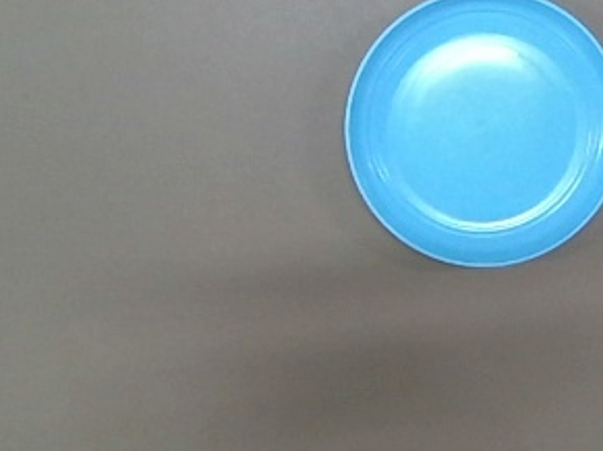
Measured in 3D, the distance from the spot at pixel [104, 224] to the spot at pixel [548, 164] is 33.0 centimetres.
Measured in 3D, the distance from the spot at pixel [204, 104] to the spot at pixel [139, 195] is 8.3 centimetres.
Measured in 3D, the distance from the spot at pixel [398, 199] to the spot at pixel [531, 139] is 10.6 centimetres.
